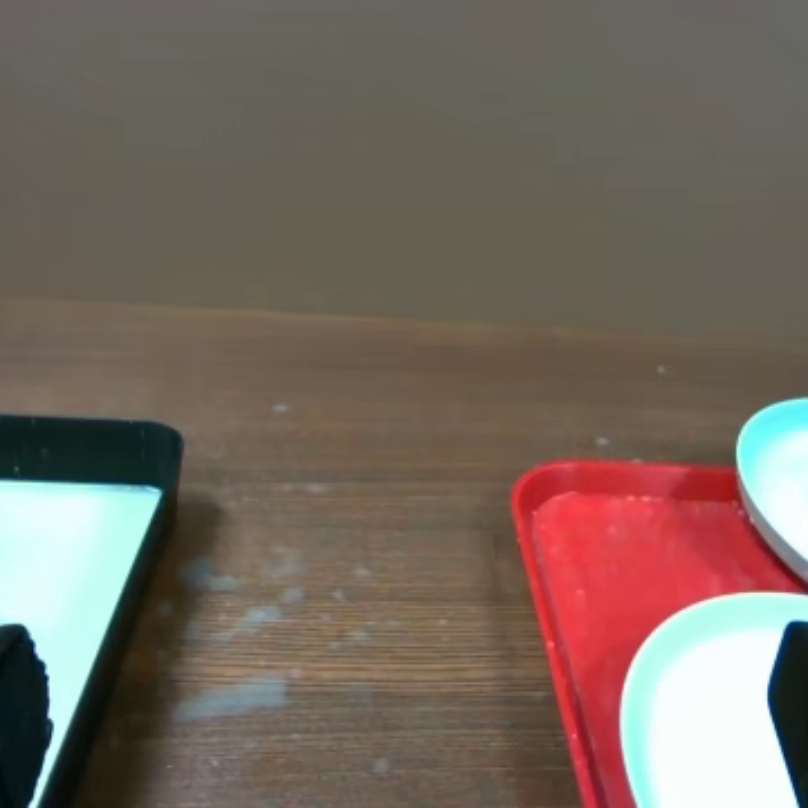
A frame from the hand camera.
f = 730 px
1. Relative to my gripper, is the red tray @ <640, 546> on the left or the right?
right
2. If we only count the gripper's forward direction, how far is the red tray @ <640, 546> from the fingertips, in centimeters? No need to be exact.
approx. 24 centimeters
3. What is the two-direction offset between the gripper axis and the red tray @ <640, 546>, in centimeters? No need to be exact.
12 centimeters to the right, then 16 centimeters down
